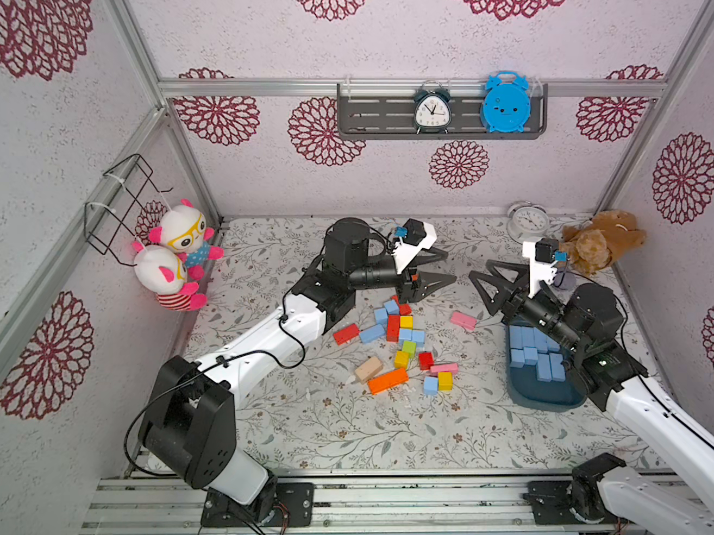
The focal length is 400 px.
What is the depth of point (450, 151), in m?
1.120
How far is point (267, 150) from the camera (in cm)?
109.9
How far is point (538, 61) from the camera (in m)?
0.919
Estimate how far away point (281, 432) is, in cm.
84.2
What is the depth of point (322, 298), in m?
0.595
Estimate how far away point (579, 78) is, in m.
0.950
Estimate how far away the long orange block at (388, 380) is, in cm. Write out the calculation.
Real span: about 9.1 cm
Edges: (369, 388), (407, 373)
Span in pixels = sqrt((407 - 369)^2 + (388 - 373)^2) = 41 px
Distance from the camera = focal length * real span / span in pixels = 400 * 9.1 / 41 = 88.8 cm
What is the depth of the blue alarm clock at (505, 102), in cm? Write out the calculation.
Real span: about 14.3 cm
Edges: (505, 71), (505, 132)
Span in pixels = 132 - 71 = 61 px
Distance from the camera = focal length * real span / span in pixels = 400 * 14.3 / 61 = 93.8 cm
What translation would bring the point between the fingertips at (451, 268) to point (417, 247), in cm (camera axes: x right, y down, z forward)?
-6.5, -3.5, -8.6
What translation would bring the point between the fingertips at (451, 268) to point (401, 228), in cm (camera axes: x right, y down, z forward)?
-9.0, -6.2, -10.0
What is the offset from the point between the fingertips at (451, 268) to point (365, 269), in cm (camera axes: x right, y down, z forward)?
-14.8, 0.1, -5.6
